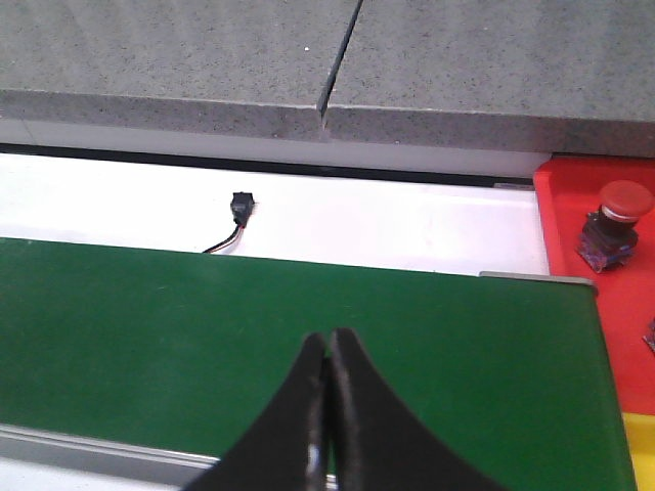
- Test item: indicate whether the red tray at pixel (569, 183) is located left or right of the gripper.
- right
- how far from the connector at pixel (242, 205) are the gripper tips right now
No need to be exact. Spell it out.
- forty centimetres
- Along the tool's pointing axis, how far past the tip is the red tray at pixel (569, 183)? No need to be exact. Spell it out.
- thirty-eight centimetres
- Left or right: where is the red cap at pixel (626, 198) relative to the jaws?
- right
